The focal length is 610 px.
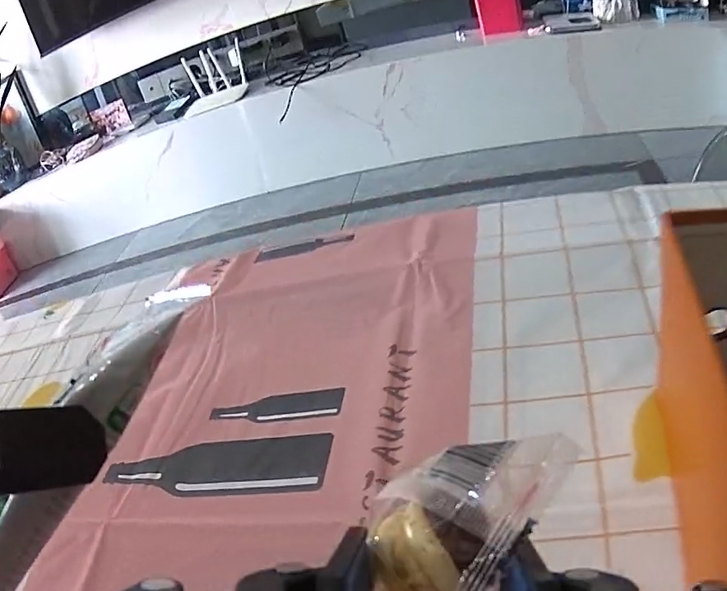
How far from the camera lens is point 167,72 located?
1924 millimetres

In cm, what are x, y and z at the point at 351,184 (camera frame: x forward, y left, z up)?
(172.3, 3.7, 31.2)

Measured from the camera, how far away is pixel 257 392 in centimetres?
42.4

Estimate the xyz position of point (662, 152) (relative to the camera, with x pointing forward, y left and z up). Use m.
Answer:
(1.445, -0.757, 0.398)

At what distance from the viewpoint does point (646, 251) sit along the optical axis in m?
0.426

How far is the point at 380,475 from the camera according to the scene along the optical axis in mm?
331

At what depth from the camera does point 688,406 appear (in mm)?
223

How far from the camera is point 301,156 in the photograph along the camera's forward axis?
1.771 meters

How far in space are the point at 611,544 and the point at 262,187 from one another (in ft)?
5.578

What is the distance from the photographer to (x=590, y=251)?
1.448ft

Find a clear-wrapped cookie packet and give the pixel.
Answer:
(448, 521)

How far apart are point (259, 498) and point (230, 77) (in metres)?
1.750

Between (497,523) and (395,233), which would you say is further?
(395,233)

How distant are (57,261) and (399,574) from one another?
2.256 meters

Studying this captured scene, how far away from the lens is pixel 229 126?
1.743 meters

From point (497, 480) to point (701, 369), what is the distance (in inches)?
4.69

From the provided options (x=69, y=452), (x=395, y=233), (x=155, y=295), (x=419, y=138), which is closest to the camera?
(x=69, y=452)

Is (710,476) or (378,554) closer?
(378,554)
